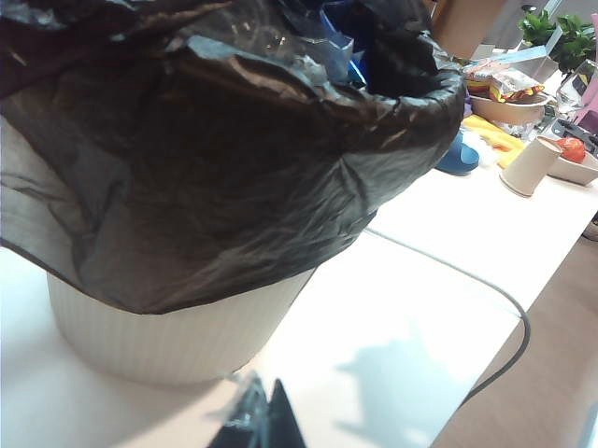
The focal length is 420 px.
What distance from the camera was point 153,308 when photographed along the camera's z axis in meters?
0.21

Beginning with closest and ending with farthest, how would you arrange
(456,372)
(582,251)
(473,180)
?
(456,372), (473,180), (582,251)

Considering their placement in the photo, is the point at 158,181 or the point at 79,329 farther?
the point at 79,329

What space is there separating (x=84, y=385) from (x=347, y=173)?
253mm

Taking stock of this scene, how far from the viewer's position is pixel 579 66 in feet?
4.48

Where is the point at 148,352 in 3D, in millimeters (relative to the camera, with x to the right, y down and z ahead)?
(-103, 83, 277)

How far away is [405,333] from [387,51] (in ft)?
0.94

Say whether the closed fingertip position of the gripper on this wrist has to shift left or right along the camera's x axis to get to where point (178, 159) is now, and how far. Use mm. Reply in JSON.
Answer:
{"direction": "left", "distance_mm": 34}

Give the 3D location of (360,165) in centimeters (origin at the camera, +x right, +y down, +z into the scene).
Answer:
(2.1, -2.4, 17.0)

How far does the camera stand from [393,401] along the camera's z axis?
1.242 feet

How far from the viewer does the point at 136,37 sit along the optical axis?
12.6 centimetres

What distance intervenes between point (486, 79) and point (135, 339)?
0.94 m

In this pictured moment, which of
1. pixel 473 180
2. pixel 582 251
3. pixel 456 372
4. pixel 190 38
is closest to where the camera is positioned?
pixel 190 38

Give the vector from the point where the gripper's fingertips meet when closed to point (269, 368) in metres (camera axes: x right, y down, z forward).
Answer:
(-0.022, 0.083, 0.266)

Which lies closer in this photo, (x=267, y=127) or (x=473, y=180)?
(x=267, y=127)

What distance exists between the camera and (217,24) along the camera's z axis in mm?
140

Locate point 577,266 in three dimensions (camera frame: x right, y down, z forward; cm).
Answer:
(154.0, 23.3, 242.4)

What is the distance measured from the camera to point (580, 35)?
1.32 metres

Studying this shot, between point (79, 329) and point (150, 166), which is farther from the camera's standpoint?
point (79, 329)

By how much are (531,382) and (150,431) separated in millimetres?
1670

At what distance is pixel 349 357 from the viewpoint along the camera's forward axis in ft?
1.30

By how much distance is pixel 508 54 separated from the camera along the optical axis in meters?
1.34

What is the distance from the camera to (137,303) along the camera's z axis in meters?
0.20

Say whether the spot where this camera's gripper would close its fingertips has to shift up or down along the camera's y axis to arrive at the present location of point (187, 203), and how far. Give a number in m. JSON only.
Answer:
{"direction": "up", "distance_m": 0.046}

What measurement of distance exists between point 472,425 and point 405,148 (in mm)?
1445

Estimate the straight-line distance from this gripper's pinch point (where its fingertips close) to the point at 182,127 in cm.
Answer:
8.7

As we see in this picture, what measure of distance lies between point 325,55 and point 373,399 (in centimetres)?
30.2
